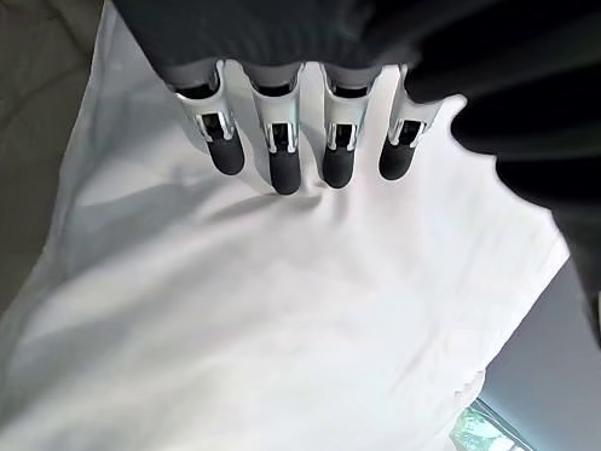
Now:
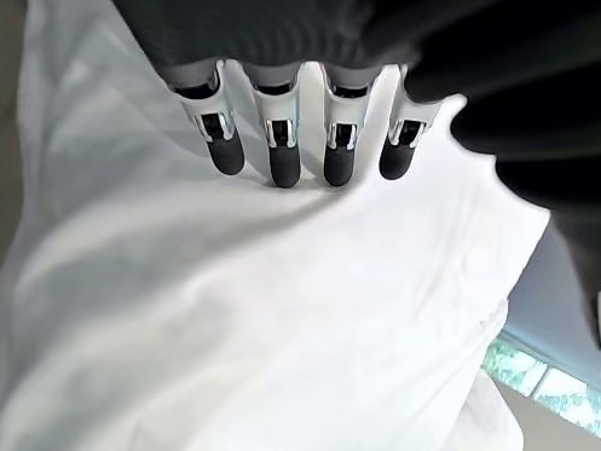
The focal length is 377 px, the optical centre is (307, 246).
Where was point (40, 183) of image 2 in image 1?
[65, 239]
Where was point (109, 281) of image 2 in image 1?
[111, 347]
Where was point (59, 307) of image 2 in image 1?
[58, 363]
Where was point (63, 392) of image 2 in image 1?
[44, 444]
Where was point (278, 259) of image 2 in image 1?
[274, 345]
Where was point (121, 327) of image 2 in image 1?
[113, 392]
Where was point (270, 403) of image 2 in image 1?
out of view
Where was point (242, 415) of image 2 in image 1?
out of view
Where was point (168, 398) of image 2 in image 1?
out of view
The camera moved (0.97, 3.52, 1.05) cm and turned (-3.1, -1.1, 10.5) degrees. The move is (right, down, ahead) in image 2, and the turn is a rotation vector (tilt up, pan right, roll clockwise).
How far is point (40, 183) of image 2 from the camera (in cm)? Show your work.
Match in image 1: (65, 239)
Lens distortion: small
Corrected for the turn = (65, 239) rotated by (3.1, 1.1, -10.5) degrees = (76, 262)
Disparity in y = 262 - 183 = 79 px
Pixels from centre = 262 - 246 = 16 px
Depth = (focal length * move down - pixels from centre * move ahead) / disparity = (377 * 3.52 - 16 * 1.05) / 79 = (1327.04 - 16.8) / 79 = 1310.24 / 79 = 16.6 cm
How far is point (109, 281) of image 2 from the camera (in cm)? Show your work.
Match in image 1: (111, 347)
Lens distortion: small
Corrected for the turn = (111, 347) rotated by (3.1, 1.1, -10.5) degrees = (142, 357)
Disparity in y = 357 - 281 = 76 px
Pixels from centre = 357 - 246 = 111 px
Depth = (focal length * move down - pixels from centre * move ahead) / disparity = (377 * 3.52 - 111 * 1.05) / 76 = (1327.04 - 116.55) / 76 = 1210.49 / 76 = 15.9 cm
